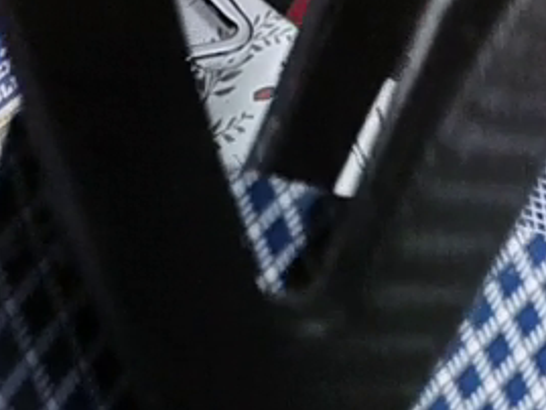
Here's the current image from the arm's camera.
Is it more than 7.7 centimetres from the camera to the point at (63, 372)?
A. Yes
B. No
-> B
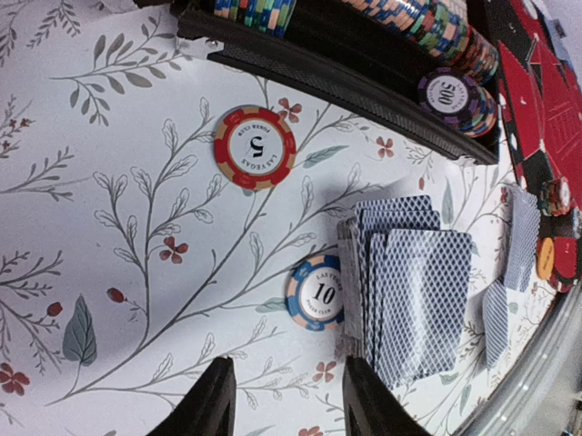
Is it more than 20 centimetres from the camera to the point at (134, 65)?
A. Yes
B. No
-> B
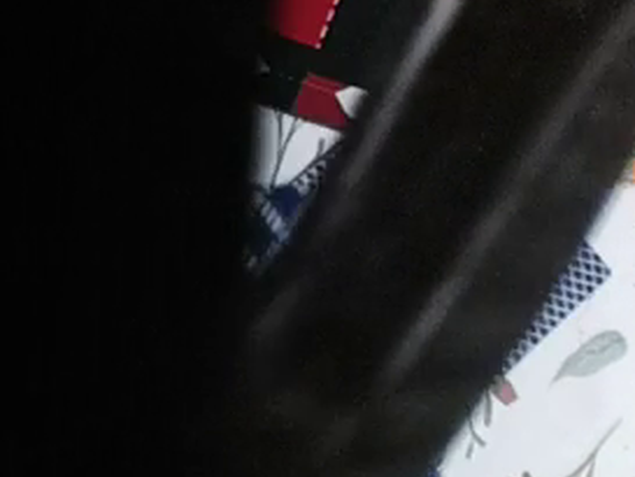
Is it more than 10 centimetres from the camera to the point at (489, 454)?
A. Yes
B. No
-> A
